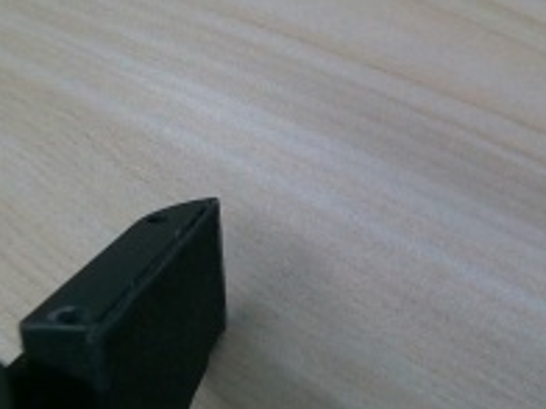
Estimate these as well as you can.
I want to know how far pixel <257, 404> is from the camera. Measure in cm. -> 10.0 centimetres
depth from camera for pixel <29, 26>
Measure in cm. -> 14.9 centimetres
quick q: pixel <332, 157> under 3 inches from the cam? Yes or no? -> no
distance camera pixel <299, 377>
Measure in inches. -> 4.0 inches
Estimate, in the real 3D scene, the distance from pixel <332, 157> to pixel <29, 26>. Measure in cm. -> 7.9 centimetres
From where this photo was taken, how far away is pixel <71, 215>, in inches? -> 4.9 inches
